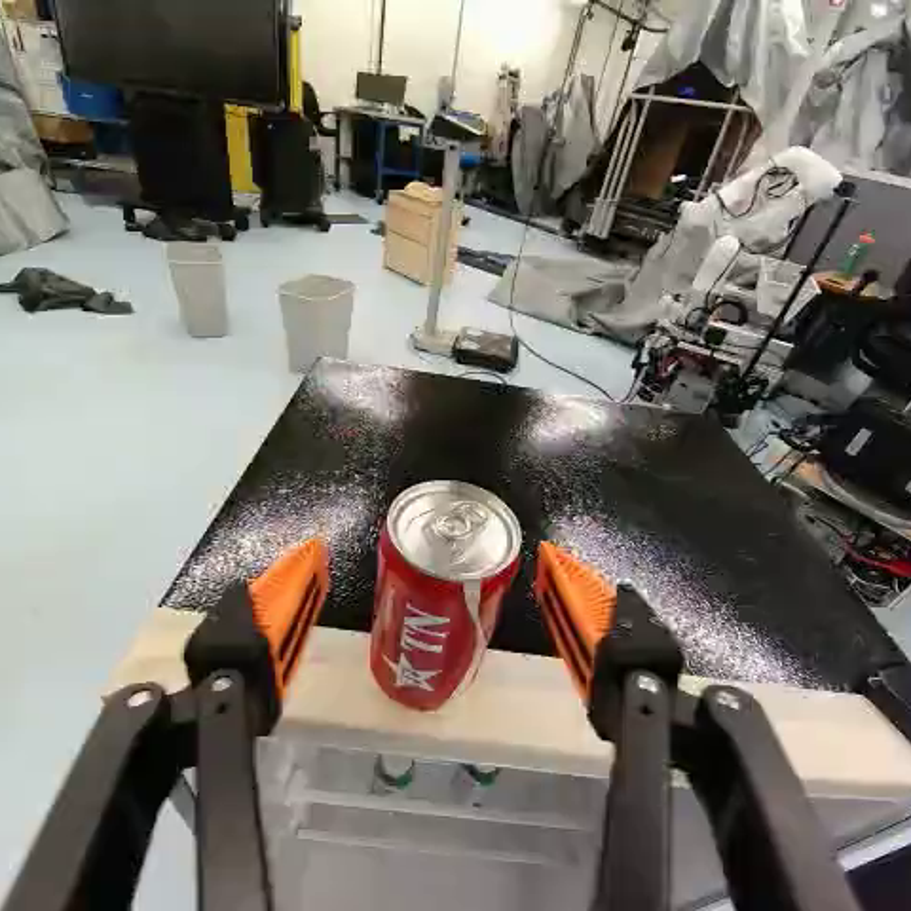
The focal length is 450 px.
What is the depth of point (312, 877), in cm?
63.9
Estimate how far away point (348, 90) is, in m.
5.816
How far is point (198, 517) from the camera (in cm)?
135.2
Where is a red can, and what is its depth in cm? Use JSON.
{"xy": [446, 612], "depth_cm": 18.4}
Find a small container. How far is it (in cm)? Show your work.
Pixel: (198, 274)
Edges: (193, 244), (202, 336)
Apparent size = √((202 − 193)² + (336 − 244)²) = 92 px
Real size ≈ 42.8 cm
Distance = focal length × real size ÷ apparent size = 450 × 42.8 ÷ 92 = 209.3 cm
